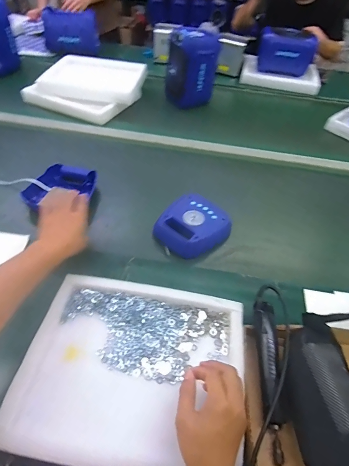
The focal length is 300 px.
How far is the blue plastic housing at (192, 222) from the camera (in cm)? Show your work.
Edges: (168, 206), (220, 245)
Real size parallel to the image plane: about 16.4 cm
Size in pixels = sqrt((220 - 168)^2 + (245 - 206)^2) = 65 px
Depth = focal length * real size / size in pixels = 300 * 16.4 / 65 = 75.7 cm
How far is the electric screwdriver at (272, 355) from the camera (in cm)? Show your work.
Edges: (262, 301), (275, 425)
Real size parallel to the image plane: about 21.2 cm
Size in pixels = sqrt((275 - 262)^2 + (425 - 301)^2) = 125 px
Depth = focal length * real size / size in pixels = 300 * 21.2 / 125 = 50.9 cm
